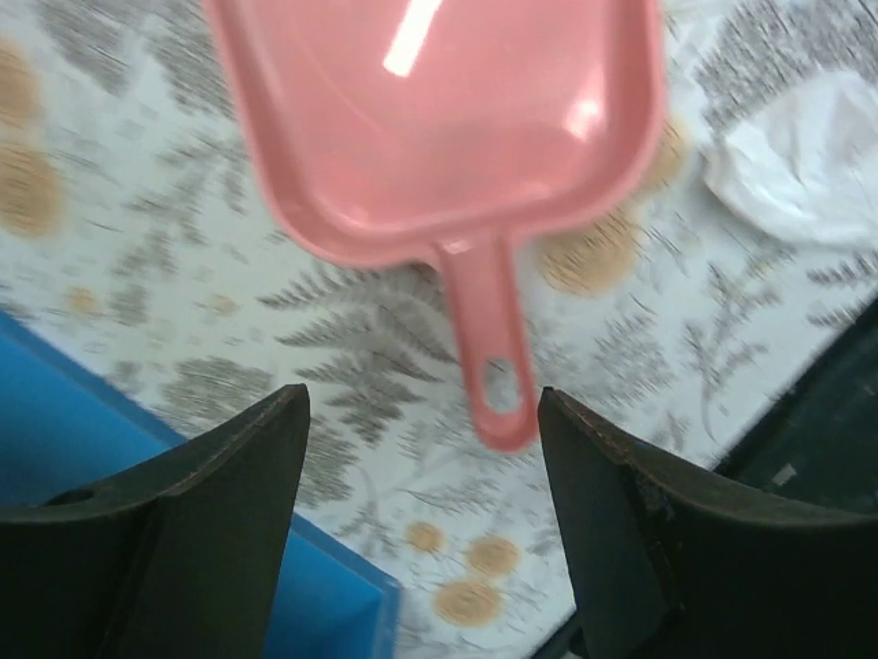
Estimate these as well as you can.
Is the handle over to the left of my hand? Yes or no? No.
Would the pink dustpan be too far for the gripper if its fingertips can move just 15 cm? Yes or no? No.
Along the gripper's pointing axis, does a displacement of 3 cm leave the fingertips short of the plane level with the handle? Yes or no? Yes.
